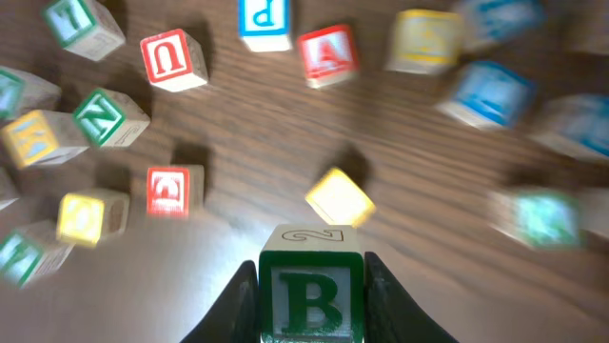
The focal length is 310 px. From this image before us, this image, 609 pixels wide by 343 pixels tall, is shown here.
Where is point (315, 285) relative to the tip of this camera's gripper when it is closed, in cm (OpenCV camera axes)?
(0.4, -0.4, -1.1)

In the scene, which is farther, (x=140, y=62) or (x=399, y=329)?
(x=140, y=62)

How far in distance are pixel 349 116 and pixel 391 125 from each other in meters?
0.031

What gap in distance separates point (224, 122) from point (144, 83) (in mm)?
69

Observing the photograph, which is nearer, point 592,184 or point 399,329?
point 399,329

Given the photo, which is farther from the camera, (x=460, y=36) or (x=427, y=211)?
(x=427, y=211)

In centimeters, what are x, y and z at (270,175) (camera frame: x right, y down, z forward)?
(-2.3, 0.4, 23.1)

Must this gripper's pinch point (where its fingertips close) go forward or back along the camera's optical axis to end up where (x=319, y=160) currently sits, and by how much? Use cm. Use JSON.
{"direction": "forward", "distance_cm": 13.2}

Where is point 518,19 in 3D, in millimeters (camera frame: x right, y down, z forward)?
(129, -89, 182)

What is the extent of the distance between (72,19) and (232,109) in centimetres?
11.7

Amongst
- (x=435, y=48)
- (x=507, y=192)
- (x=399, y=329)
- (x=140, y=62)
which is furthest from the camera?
(x=140, y=62)

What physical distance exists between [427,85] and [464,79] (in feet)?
0.089

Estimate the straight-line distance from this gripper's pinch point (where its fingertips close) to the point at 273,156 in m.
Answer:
0.144

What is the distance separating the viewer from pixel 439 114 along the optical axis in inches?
8.60

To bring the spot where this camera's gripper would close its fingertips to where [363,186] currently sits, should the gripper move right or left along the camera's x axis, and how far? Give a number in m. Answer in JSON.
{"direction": "right", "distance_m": 0.045}

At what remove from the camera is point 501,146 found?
217mm

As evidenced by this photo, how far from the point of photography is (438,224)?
0.735ft

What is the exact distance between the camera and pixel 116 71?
234mm

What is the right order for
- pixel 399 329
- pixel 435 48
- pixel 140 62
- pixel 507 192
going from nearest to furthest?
pixel 399 329 < pixel 435 48 < pixel 507 192 < pixel 140 62

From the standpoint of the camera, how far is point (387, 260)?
0.750ft

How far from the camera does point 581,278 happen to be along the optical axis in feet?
0.719

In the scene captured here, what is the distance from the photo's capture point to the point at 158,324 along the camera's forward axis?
24.7 centimetres

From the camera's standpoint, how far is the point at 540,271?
0.725 ft

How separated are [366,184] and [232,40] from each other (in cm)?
14.4

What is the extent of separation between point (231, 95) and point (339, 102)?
0.260 feet

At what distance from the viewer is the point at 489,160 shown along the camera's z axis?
0.218 meters

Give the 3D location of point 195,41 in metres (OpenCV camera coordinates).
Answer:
(-0.075, -0.090, 0.217)
